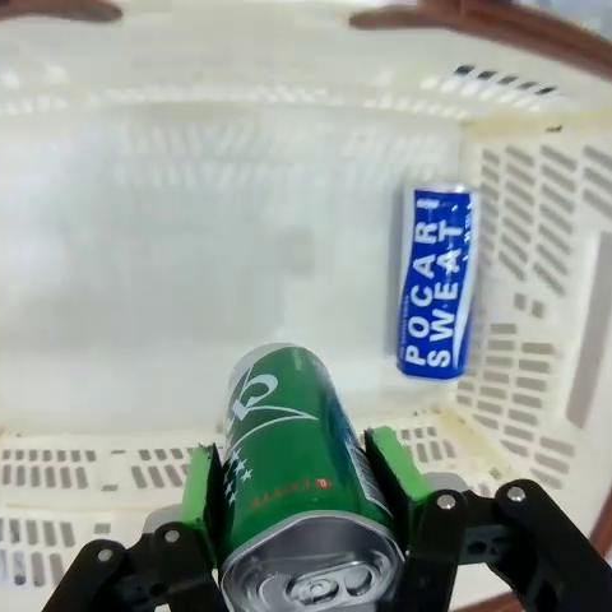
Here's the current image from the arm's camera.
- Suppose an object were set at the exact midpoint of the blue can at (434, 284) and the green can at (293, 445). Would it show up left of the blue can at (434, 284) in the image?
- yes
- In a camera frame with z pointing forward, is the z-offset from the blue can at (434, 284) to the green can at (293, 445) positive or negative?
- negative
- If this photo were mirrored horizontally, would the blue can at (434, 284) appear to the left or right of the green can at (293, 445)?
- left
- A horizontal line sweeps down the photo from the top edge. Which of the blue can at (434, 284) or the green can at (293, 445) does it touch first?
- the blue can
